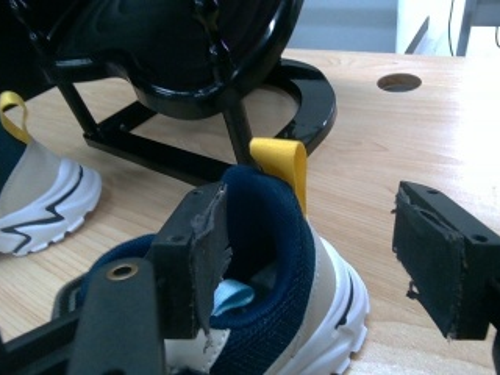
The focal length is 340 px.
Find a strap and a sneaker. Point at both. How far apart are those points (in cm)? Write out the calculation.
Strap: pixel (10, 99), depth ≈ 24.5 cm
Sneaker: pixel (25, 191), depth ≈ 25.9 cm
Difference across the image ≈ 6.7 cm
Depth difference = 25.9 − 24.5 = 1.4 cm
Straight-line distance = √(difference across the image² + depth difference²) = √(6.7² + 1.4²) = 6.8 cm
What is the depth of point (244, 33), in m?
0.23
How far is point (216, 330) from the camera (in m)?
0.11
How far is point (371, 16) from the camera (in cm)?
157.6
